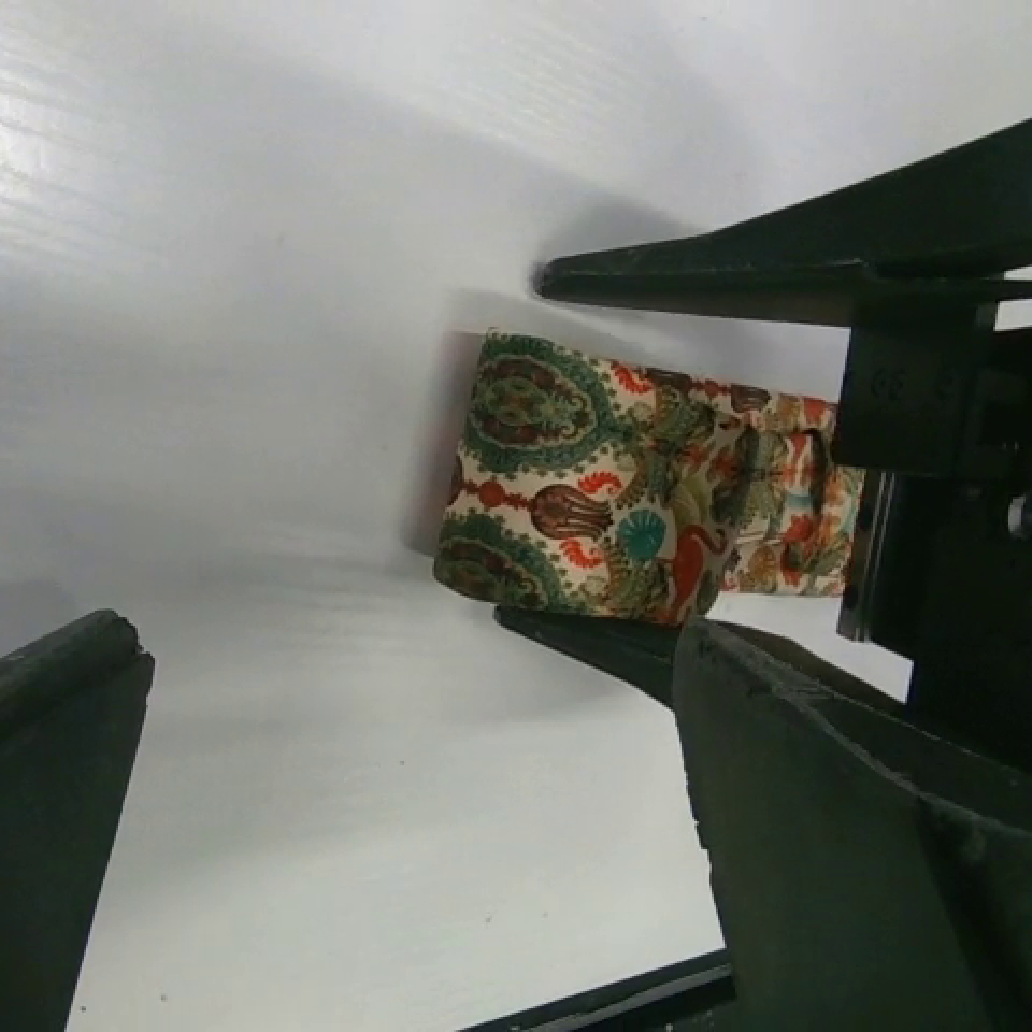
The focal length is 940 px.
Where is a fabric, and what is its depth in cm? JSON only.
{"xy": [652, 493], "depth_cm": 20.9}
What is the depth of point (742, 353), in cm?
27.3
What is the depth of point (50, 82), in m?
0.153
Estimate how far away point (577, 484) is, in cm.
19.9
